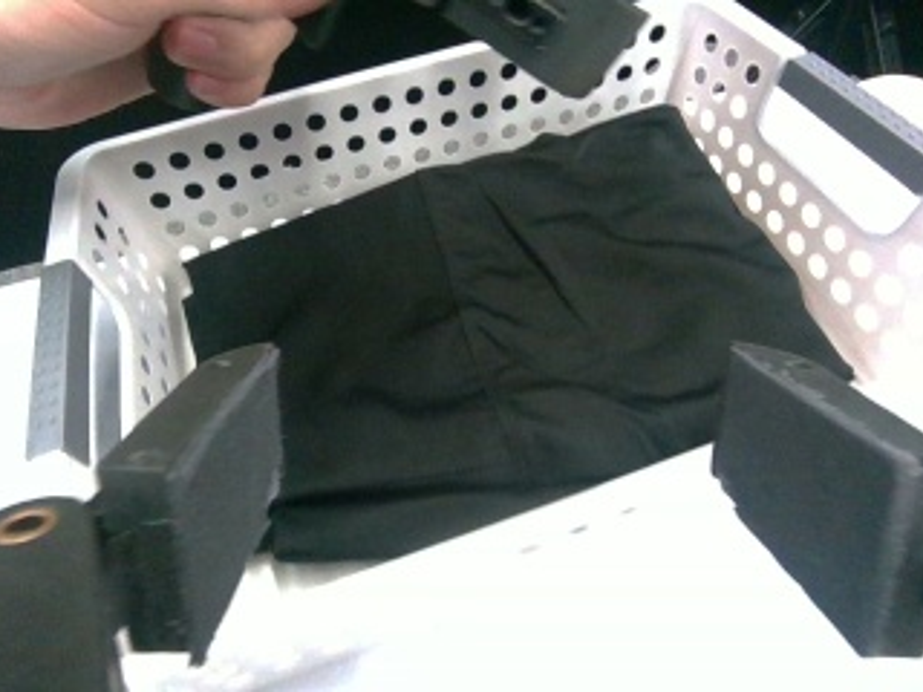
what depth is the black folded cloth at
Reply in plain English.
Its depth is about 10.0 inches.
